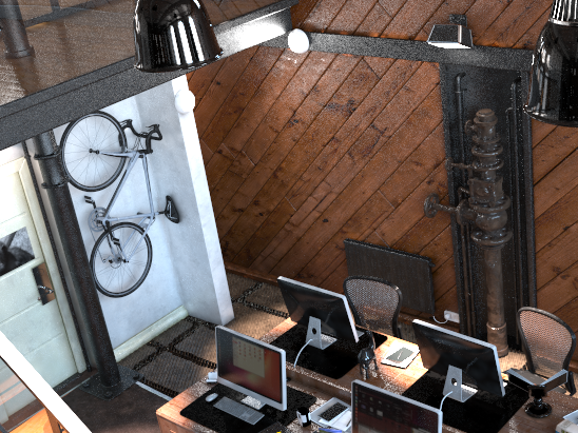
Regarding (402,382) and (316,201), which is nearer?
(402,382)

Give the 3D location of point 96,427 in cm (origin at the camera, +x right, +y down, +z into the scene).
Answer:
(-170, 188, 845)

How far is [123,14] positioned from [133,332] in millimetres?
3651

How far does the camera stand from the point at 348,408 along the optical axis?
22.6ft

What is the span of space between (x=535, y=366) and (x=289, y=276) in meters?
3.48

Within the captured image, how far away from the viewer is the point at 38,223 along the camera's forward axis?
28.4 feet

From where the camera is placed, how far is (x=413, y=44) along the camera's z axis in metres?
7.80

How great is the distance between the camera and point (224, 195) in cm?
1036

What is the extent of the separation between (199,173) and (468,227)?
263 centimetres

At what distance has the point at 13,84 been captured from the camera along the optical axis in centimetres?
652

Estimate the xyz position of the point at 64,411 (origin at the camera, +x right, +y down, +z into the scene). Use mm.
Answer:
(-1016, 890, 4350)

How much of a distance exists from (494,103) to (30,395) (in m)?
4.81

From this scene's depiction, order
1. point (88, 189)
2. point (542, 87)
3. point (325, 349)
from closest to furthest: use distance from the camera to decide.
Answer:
point (542, 87) → point (325, 349) → point (88, 189)

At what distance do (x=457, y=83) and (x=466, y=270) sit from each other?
1.78 meters

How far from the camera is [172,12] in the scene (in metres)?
4.47

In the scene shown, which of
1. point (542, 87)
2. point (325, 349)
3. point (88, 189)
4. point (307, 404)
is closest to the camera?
point (542, 87)

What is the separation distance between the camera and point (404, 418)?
6027mm

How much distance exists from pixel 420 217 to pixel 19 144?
3.62 m

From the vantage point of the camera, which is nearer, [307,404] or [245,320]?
[307,404]

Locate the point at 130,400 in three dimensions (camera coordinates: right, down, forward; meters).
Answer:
(-1.45, 1.70, 8.74)

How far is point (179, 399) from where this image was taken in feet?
24.2

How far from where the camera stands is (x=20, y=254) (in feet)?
28.2
